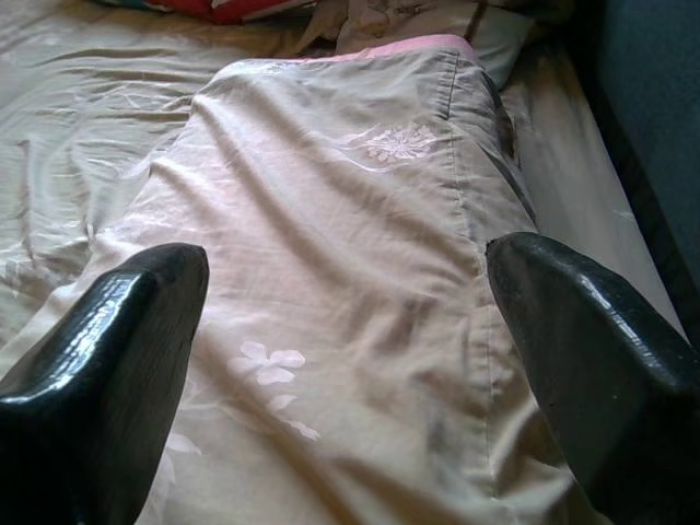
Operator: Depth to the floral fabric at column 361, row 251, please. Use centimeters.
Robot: 31.1 cm
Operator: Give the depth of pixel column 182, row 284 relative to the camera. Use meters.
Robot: 0.087 m
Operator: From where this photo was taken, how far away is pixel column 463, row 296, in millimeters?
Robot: 268 mm
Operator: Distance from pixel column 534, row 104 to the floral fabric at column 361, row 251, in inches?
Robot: 19.4 in
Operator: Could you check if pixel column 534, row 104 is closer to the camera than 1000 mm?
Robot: yep
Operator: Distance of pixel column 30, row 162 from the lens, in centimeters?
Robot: 61.9 cm
